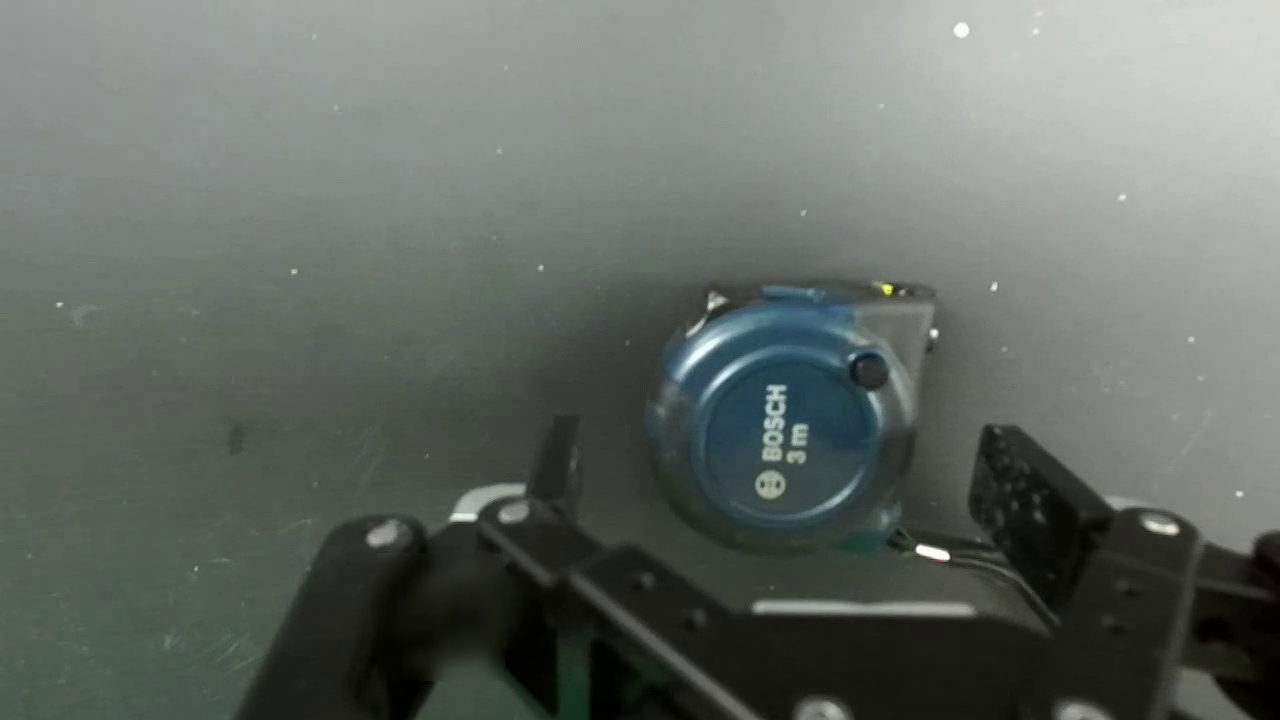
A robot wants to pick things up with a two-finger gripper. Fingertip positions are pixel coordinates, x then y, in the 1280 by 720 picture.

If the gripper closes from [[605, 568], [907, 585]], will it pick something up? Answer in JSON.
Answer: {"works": false, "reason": "misses"}

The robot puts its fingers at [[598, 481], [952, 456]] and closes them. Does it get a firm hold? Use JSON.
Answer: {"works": true}

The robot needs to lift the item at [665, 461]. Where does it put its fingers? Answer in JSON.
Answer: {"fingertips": [[607, 389], [933, 404]]}

